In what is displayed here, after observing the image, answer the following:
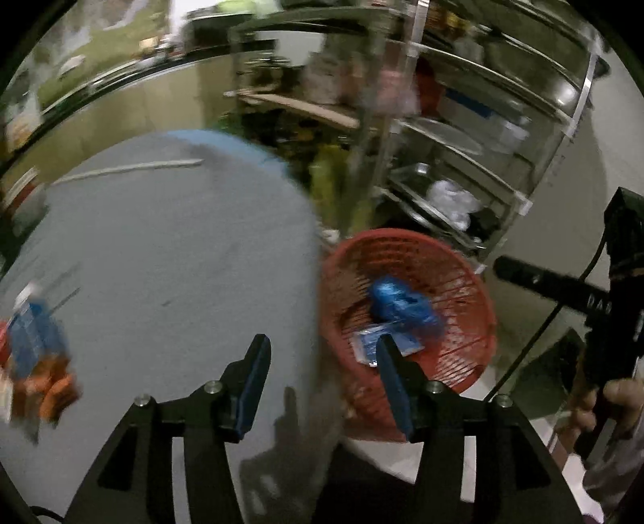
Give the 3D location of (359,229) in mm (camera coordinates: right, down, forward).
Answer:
(115, -139, 727)

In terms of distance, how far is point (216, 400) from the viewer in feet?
0.22

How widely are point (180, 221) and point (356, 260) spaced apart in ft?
0.79

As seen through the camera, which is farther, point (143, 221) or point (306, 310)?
point (143, 221)

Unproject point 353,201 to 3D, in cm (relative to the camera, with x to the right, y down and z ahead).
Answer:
(8.8, -19.9, 63.8)

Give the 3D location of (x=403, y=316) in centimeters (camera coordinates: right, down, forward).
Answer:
(12.2, 6.0, 35.0)

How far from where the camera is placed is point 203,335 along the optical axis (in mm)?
180

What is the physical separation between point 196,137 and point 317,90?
381 millimetres

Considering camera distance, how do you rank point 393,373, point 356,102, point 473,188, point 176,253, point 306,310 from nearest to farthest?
point 393,373, point 306,310, point 176,253, point 356,102, point 473,188

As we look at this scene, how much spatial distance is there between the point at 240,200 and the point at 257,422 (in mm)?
237

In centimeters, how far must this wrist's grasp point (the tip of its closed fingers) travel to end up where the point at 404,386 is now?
6.1

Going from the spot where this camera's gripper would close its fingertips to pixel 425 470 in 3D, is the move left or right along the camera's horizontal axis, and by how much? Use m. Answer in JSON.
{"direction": "right", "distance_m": 0.026}

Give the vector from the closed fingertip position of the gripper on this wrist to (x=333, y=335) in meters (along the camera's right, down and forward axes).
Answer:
(0.013, 0.025, 0.113)

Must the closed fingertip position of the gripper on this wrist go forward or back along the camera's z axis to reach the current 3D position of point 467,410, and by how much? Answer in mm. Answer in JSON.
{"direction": "back", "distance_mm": 67}

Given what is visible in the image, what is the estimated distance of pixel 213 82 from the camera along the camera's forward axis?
1034 millimetres

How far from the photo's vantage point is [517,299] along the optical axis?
76.6 centimetres

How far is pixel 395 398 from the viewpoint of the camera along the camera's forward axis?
83 millimetres

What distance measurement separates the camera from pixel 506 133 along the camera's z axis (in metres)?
0.40

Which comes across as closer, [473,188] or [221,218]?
[221,218]

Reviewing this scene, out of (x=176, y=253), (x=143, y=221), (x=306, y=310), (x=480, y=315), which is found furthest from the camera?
(x=480, y=315)

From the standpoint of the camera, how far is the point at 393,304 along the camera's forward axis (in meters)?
0.36

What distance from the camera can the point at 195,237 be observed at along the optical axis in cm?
23.9

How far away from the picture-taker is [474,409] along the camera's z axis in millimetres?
63

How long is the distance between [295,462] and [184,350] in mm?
120

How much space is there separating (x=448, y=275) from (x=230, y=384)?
0.35 meters

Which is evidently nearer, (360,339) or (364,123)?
(360,339)

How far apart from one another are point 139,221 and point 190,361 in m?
0.21
